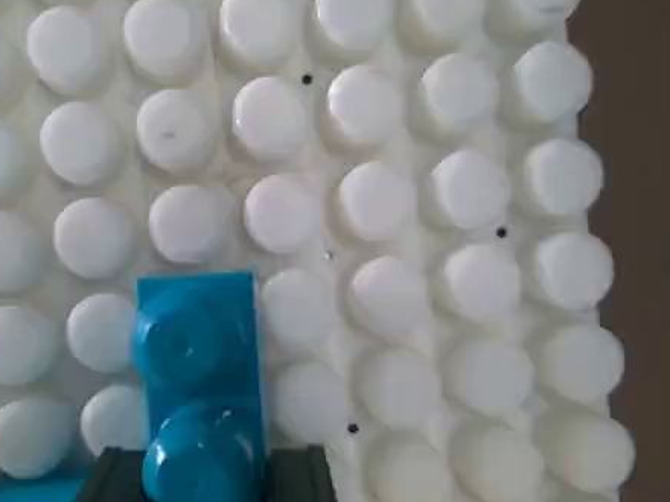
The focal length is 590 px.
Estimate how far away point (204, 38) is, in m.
0.193
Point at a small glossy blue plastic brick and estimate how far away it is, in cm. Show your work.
Pixel: (194, 338)
Opposite edges: (148, 405), (259, 397)
Apparent span = √((259 − 148)² + (405 − 397)²) = 111 px
True span ≈ 2.6 cm
Distance = focal length × true span ÷ apparent span = 590 × 2.6 ÷ 111 = 13.8 cm
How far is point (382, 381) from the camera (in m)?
0.196
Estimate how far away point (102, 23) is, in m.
0.194
